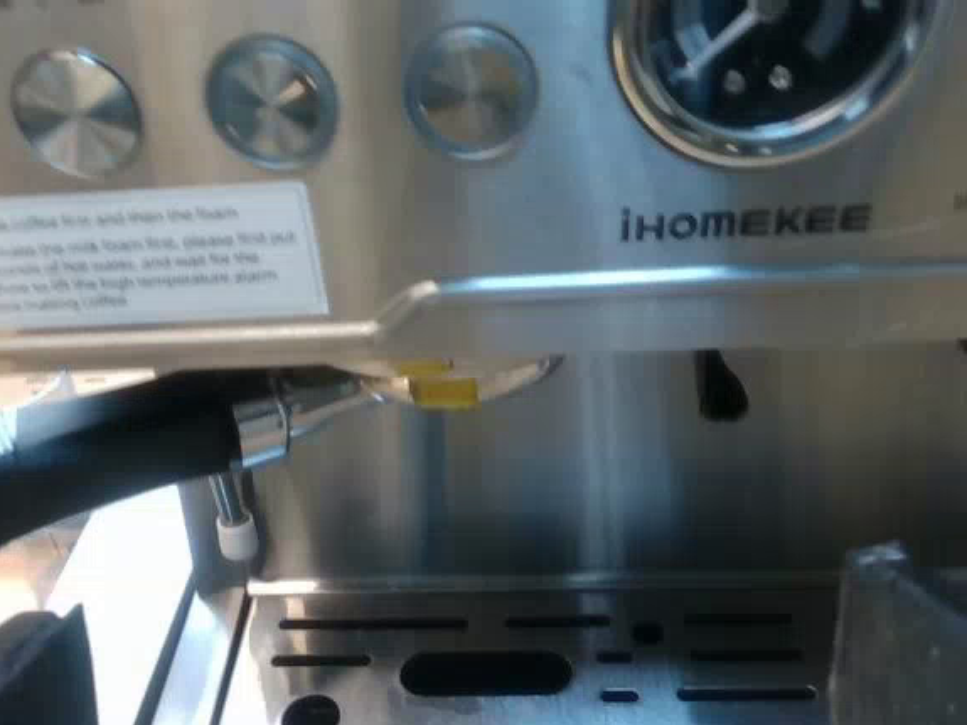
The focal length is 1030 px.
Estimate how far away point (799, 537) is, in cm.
35.2
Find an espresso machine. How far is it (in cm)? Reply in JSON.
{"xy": [546, 319], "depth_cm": 18.4}
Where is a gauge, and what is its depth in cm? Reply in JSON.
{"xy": [743, 83], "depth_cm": 16.0}
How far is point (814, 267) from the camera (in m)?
0.175
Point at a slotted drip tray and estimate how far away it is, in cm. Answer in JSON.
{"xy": [620, 698], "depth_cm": 32.4}
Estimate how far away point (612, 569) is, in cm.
36.4
